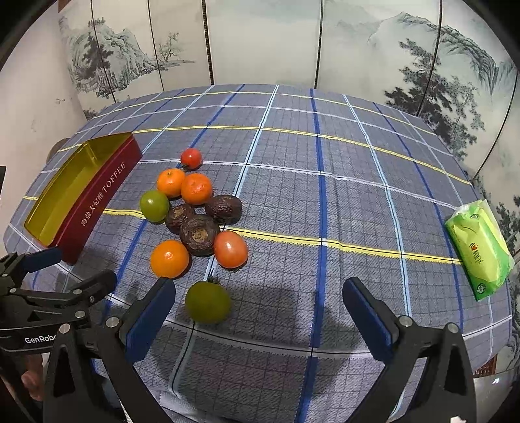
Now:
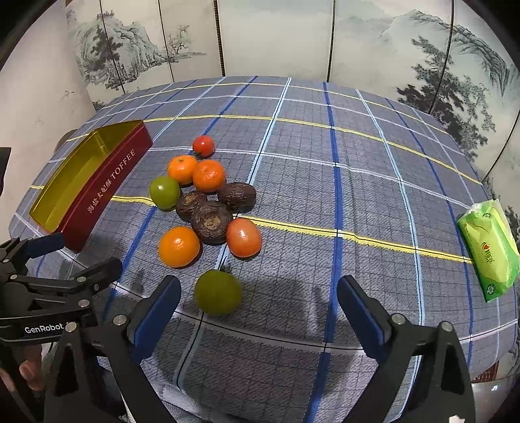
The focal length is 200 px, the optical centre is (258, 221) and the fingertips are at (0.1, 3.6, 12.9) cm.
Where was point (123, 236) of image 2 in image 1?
[116, 248]
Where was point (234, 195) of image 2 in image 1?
[220, 209]
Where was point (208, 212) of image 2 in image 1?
[196, 225]
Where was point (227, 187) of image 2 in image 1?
[214, 200]
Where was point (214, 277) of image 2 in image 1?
[203, 287]
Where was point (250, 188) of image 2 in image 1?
[236, 201]
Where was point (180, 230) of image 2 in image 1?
[170, 243]
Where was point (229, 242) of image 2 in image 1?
[216, 254]
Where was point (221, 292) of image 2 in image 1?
[211, 300]
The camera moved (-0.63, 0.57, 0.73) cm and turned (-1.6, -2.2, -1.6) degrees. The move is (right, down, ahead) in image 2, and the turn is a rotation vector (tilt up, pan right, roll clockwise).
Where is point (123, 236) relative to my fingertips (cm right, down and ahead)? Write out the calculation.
Same point in image 1: (116, 248)
Lens distortion: too large to triangulate
Estimated depth ≈ 19.5 cm
Right of the camera ≈ -15.8 cm
Down from the camera ≈ 1.7 cm
From the fingertips = (right, down, depth) - fingertips = (-15.8, 1.7, 19.5) - (0.1, 3.6, 12.9) = (-15.9, -1.9, 6.6) cm
If I closed now, would that point be between the fingertips? no
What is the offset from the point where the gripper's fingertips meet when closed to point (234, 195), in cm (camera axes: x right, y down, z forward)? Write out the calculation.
Same point in image 1: (220, 209)
Lens distortion: small
Without the rotation = (220, 209) rotated by (1.6, 2.2, 1.6) degrees = (228, 203)
Disparity in y = 203 - 195 = 8 px, too small to triangulate
Estimated depth ≈ 18.6 cm
Right of the camera = (x - centre x) · depth / focal length = (234 - 258) · 18.6 / 200 = -2.2 cm
Down from the camera = (y - centre y) · depth / focal length = (195 - 221) · 18.6 / 200 = -2.4 cm
From the fingertips = (right, down, depth) - fingertips = (-2.2, -2.4, 18.6) - (0.1, 3.6, 12.9) = (-2.3, -6.0, 5.7) cm
If I closed now, would that point be between the fingertips? no
